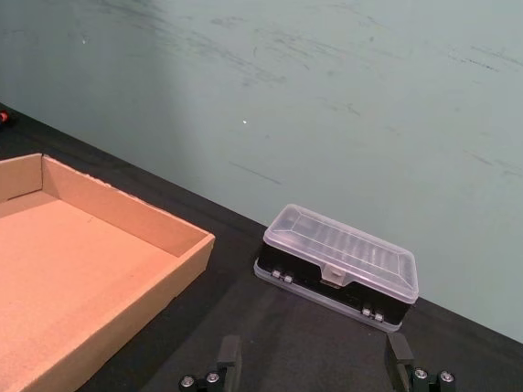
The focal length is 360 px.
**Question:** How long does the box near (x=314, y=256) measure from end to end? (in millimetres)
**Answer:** It comes to about 149 millimetres.

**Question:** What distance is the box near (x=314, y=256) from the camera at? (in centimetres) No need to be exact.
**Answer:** It's about 33 centimetres away.

